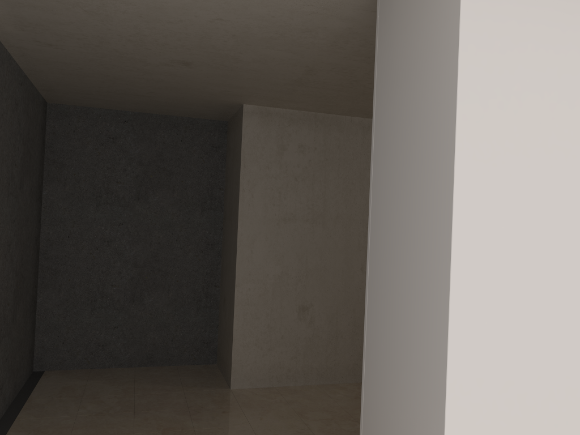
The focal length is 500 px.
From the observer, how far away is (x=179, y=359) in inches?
198

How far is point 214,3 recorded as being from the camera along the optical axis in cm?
242

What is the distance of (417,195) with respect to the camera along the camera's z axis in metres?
1.79

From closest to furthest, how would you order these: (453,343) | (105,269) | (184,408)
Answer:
(453,343) < (184,408) < (105,269)

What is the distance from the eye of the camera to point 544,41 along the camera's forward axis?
66.4 inches

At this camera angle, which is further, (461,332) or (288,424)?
(288,424)

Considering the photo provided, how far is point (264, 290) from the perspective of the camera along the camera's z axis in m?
4.47

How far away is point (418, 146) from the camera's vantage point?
1.79 metres

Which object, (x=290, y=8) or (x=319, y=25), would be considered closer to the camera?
(x=290, y=8)

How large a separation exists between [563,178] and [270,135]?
10.0 feet

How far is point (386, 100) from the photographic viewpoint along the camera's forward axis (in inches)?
80.6

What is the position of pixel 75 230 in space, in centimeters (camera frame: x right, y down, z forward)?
(-204, 13, 476)

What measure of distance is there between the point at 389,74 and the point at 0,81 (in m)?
2.49

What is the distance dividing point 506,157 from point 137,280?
4030 mm

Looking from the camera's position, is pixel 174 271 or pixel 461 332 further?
pixel 174 271

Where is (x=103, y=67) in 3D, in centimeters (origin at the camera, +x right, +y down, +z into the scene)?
(-131, -105, 353)

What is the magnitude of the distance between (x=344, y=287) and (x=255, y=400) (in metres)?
1.29

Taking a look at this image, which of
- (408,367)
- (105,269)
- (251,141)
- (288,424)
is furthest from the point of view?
(105,269)

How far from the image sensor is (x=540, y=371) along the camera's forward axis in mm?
1674

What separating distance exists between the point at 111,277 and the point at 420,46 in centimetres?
394

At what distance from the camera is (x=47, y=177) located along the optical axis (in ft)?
15.4

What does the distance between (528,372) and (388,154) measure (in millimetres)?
930

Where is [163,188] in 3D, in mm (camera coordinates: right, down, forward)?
(-1254, -285, 4997)
